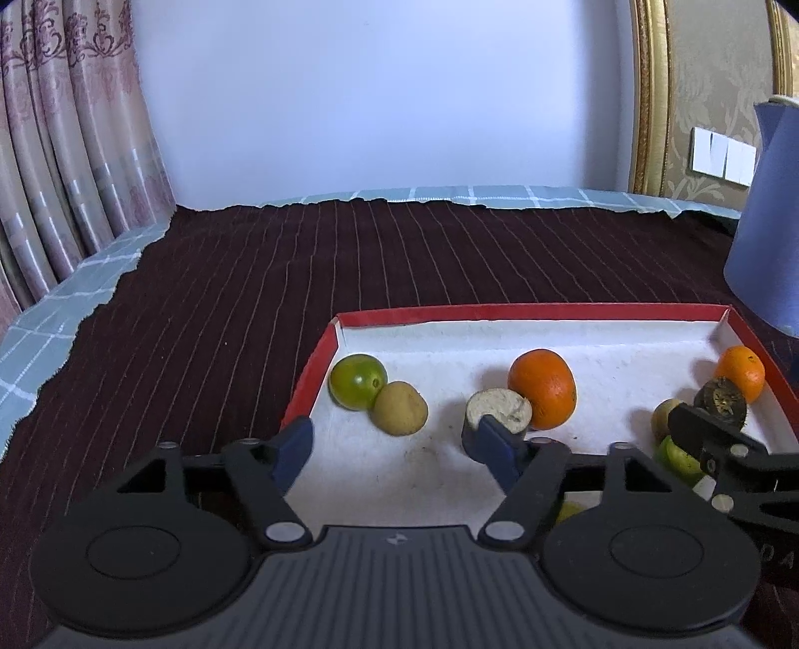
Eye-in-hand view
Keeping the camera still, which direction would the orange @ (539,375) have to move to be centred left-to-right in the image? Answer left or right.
left

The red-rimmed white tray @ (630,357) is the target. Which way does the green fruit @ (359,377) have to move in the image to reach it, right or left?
right

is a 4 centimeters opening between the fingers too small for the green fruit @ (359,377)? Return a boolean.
false

